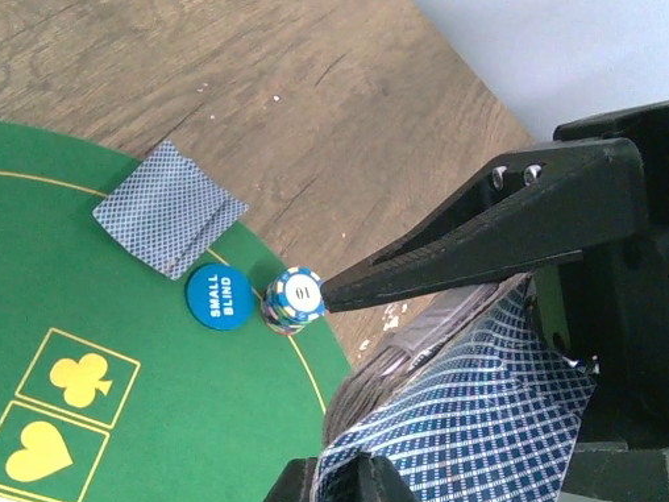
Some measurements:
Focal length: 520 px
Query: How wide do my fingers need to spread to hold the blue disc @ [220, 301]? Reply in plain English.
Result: It's about 47 millimetres across.
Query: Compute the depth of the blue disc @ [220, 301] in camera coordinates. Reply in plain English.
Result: 363 millimetres or so.
